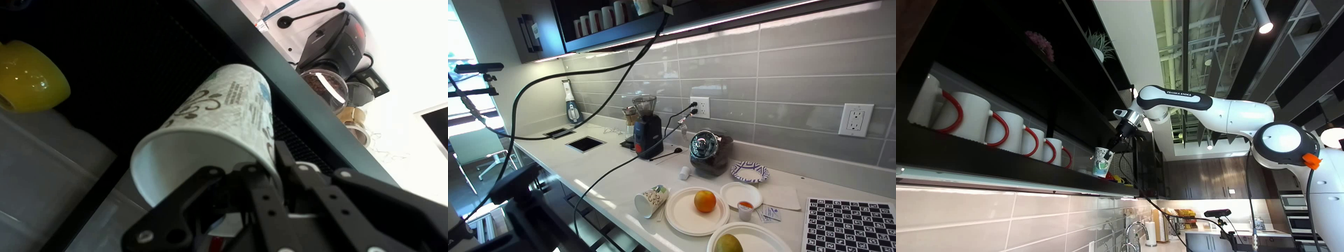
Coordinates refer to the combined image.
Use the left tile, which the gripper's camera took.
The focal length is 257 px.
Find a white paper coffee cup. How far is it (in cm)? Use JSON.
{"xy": [224, 108], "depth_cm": 14.9}
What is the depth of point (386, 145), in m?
1.063
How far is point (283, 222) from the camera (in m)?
0.082
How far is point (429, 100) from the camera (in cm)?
86.6
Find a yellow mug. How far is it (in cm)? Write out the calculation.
Pixel: (31, 77)
Endpoints: (35, 47), (35, 111)
Size in pixels = 111 - 47 = 64 px
Physical size ≈ 8.2 cm
Distance from the camera = focal length * physical size / size in pixels = 257 * 8.2 / 64 = 32.9 cm
